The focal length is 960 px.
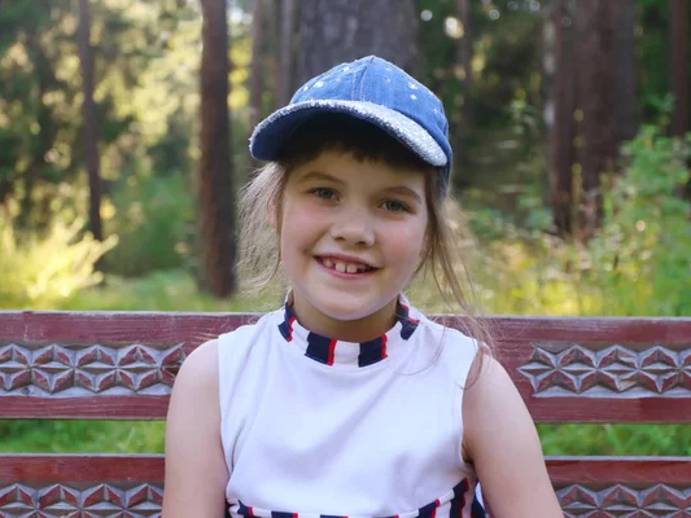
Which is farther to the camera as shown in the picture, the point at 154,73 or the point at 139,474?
the point at 154,73

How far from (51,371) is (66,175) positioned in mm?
21413

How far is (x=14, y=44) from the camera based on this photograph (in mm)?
23024

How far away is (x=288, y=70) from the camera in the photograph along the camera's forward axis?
11.2 metres

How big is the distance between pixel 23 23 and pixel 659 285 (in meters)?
21.2

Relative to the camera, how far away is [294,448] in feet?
6.50

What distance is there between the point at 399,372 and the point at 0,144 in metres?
22.1

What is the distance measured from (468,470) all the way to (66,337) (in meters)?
1.07

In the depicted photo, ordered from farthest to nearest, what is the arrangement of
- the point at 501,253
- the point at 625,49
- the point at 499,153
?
the point at 499,153
the point at 625,49
the point at 501,253

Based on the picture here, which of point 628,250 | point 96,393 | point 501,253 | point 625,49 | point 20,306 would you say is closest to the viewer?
point 96,393

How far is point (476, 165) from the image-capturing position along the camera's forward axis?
24.9m

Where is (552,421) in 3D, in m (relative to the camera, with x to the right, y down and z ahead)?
(0.53, 0.42, 2.46)

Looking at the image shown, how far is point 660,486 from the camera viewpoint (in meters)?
2.49

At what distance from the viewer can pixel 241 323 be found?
2452 mm

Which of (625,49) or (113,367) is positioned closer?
(113,367)

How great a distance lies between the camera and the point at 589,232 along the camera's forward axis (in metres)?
5.85

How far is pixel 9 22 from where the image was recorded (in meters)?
22.8

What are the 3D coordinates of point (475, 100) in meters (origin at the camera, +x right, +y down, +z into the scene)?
(3.51, -4.30, 25.98)

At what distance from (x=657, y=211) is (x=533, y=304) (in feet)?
2.66

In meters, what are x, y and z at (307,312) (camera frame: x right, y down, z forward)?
(-0.08, 0.12, 2.10)

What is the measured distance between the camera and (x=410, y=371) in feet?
6.75

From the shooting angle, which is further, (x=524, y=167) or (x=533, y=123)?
(x=524, y=167)

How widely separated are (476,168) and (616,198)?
1991cm
